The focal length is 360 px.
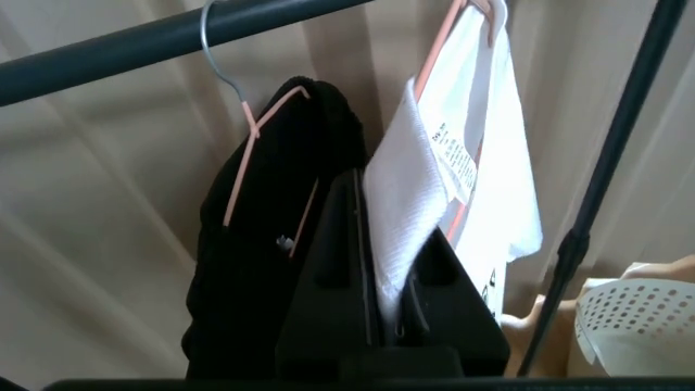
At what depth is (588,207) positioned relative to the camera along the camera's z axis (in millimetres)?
328

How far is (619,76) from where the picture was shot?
44.5 cm

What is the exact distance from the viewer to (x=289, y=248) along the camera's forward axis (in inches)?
12.84

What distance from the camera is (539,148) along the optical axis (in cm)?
53.0

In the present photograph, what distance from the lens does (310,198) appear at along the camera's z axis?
37.1cm
